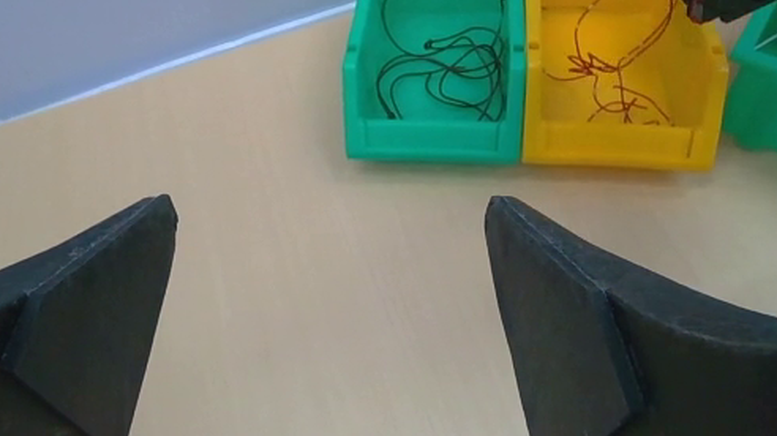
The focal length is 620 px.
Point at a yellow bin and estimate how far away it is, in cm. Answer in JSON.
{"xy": [627, 78], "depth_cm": 46.9}
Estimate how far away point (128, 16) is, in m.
0.521
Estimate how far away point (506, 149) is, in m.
0.409
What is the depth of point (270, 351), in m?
0.391
